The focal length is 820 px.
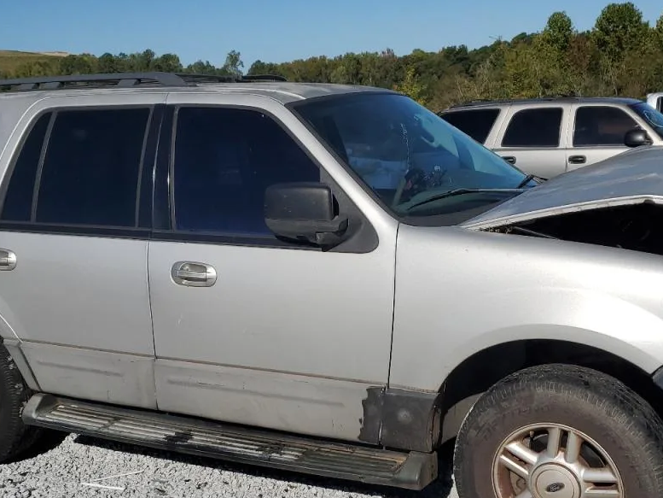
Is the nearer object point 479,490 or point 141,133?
point 479,490

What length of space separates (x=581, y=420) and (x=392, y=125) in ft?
5.91

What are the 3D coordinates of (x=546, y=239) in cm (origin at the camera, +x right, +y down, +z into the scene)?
(83, -4, 317)

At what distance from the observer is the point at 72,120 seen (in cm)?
422

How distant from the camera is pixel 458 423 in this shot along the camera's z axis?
141 inches

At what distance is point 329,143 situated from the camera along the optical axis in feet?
11.8

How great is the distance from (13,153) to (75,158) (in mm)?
398

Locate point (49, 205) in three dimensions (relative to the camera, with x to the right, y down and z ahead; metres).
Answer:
(-1.40, -0.22, 4.13)

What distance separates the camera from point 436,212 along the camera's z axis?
3.63 metres

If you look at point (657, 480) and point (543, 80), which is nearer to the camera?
point (657, 480)

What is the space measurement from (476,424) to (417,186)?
117cm

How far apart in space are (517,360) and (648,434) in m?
0.69

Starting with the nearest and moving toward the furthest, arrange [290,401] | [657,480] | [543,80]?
[657,480]
[290,401]
[543,80]

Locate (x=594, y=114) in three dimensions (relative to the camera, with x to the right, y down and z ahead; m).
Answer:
(3.52, -1.80, 11.07)

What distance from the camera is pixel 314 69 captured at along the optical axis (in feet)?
260

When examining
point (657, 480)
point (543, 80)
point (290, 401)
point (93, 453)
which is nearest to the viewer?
point (657, 480)

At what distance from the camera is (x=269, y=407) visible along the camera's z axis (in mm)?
3638

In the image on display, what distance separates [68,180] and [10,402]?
1210 mm

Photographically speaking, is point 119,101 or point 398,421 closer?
point 398,421

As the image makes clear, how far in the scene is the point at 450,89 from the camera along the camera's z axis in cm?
4262

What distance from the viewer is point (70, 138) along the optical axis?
419 cm

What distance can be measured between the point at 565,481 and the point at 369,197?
1354 mm

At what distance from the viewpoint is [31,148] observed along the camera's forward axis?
4261mm
